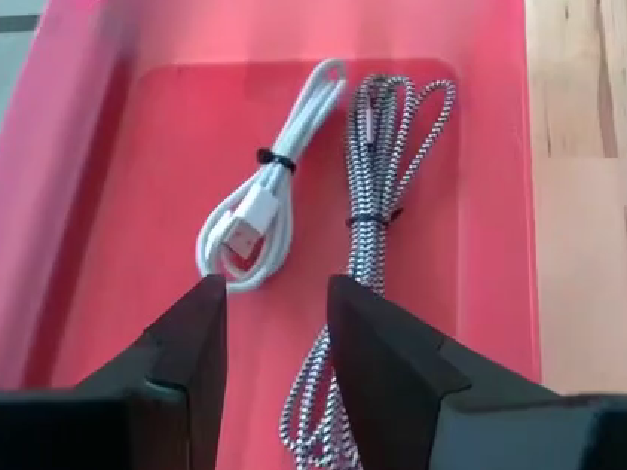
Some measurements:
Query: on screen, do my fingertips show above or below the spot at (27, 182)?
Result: below
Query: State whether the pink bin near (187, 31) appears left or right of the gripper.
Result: left
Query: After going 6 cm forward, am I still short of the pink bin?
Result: yes
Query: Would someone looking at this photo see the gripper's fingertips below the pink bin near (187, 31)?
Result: yes
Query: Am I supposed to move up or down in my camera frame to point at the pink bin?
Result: up
